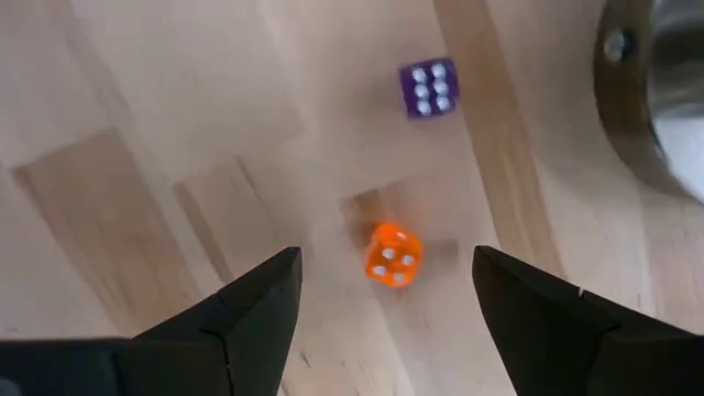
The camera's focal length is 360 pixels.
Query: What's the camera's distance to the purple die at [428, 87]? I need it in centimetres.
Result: 9.9 cm
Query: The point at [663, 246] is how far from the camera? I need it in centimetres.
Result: 12.1 cm
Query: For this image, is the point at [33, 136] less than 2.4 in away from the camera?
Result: no
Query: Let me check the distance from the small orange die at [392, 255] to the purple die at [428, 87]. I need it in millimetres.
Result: 51 mm
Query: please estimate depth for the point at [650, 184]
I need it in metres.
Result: 0.113 m
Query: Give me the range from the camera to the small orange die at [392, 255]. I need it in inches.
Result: 4.4 in
